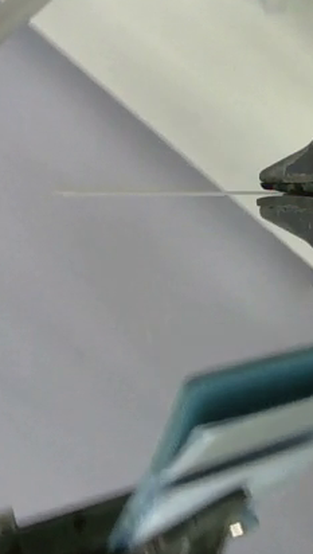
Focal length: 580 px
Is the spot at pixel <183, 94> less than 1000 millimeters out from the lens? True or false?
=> true
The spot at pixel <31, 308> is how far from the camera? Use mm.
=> 735
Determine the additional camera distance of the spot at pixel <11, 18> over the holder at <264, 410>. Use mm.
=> 213
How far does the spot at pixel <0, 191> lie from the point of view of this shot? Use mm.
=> 736
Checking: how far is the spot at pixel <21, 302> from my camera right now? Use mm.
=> 733
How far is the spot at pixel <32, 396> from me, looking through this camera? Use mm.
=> 729
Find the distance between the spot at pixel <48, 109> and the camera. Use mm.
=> 759
